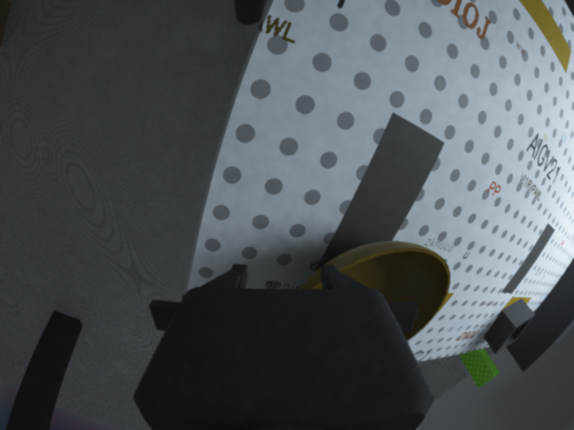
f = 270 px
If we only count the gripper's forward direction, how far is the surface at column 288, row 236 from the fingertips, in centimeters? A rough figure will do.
Still 5 cm.
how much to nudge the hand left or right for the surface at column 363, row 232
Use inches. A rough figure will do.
That's 3 in right.
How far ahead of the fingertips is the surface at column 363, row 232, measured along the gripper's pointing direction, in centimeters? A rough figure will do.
Still 6 cm.
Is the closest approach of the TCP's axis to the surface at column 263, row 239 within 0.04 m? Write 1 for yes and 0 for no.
1
